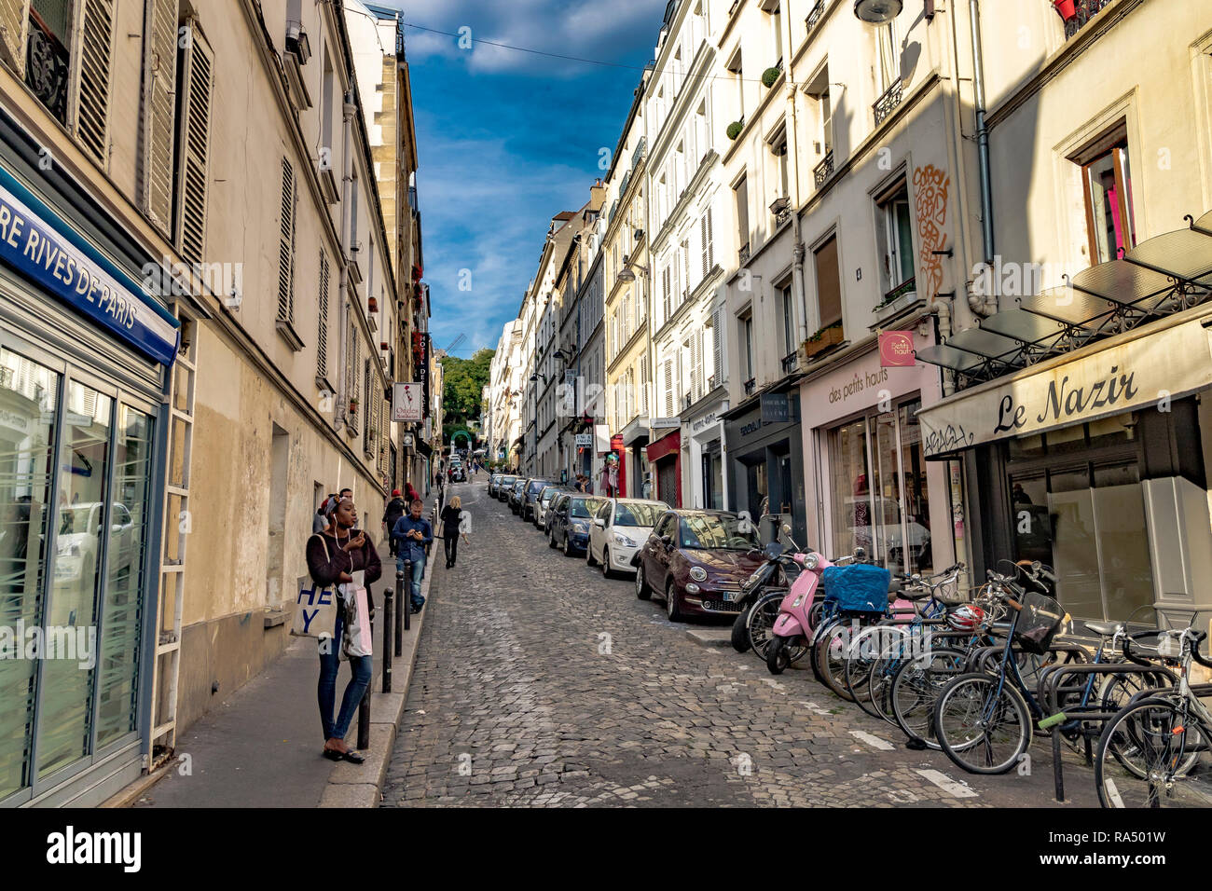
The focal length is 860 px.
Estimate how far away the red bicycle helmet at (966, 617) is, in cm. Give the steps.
Edge pixels: (946, 617), (985, 617)
True span ≈ 30.1 cm
Span in the image = 985 − 946 = 39 px
Distance from the camera = focal length × true span / span in the image = 860 × 30.1 / 39 = 663.7 cm
